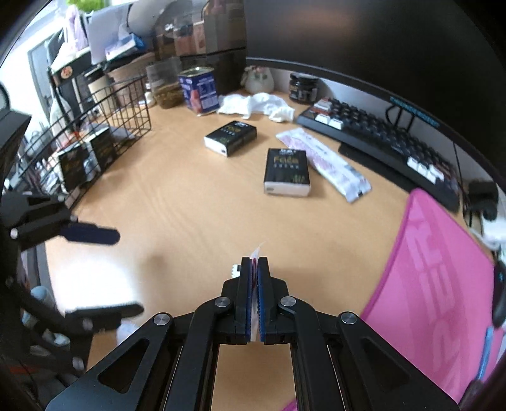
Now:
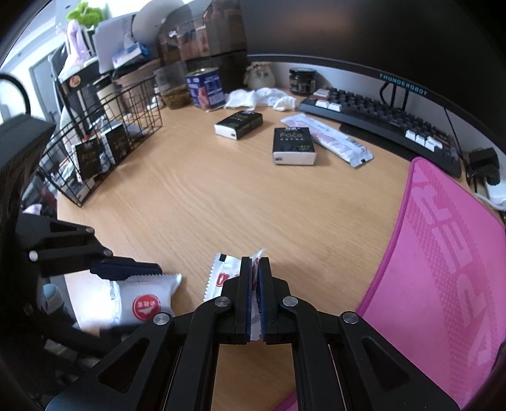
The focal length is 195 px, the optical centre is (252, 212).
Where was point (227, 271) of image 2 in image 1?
hidden
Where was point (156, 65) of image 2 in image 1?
[150, 58]
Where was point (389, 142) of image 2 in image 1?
[390, 169]
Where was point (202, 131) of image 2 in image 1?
[191, 140]
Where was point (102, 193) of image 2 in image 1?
[86, 206]
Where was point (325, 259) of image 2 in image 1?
hidden
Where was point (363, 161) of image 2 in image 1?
[360, 194]
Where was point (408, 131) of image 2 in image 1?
[410, 159]
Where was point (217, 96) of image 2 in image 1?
[210, 100]
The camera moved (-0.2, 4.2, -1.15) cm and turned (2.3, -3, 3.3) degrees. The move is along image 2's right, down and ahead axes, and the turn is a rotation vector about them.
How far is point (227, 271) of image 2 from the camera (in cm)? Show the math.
Match in image 1: hidden, so can't triangulate
Depth: about 14.6 cm
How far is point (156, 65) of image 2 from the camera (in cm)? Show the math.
Match in image 1: (150, 58)
Lens distortion: too large to triangulate
Depth: about 41.9 cm
